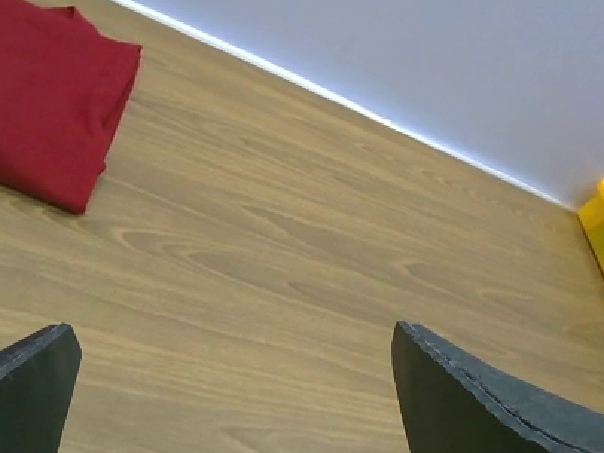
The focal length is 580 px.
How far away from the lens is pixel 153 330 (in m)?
0.420

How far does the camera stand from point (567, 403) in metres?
0.094

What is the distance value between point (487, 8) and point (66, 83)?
0.473m

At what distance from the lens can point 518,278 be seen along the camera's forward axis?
71.8 cm

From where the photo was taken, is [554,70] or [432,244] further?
[554,70]

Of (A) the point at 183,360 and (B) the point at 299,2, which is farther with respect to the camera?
(B) the point at 299,2

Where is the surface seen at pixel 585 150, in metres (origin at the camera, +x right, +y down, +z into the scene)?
(0.396, -0.105, 0.855)

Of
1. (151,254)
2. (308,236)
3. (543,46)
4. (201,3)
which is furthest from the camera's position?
(543,46)

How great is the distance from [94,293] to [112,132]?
163mm

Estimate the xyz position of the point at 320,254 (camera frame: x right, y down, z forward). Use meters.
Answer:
(0.017, 0.028, 0.563)

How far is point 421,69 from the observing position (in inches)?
29.37

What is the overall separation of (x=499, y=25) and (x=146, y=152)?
44.2cm

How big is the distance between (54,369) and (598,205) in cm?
88.4

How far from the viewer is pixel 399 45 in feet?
2.363

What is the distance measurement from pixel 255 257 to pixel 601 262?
56.2 centimetres

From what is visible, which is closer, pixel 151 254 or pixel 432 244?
pixel 151 254

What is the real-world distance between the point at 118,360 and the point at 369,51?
0.496 m

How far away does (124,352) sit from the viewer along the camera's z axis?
0.398m

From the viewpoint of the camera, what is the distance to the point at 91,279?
0.419 m

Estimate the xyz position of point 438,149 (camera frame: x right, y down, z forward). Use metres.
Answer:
(0.181, -0.102, 0.806)

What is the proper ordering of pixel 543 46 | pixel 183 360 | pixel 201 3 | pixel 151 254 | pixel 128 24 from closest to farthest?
pixel 183 360, pixel 151 254, pixel 128 24, pixel 201 3, pixel 543 46

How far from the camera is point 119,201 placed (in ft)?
1.560

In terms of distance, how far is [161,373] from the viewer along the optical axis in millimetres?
403
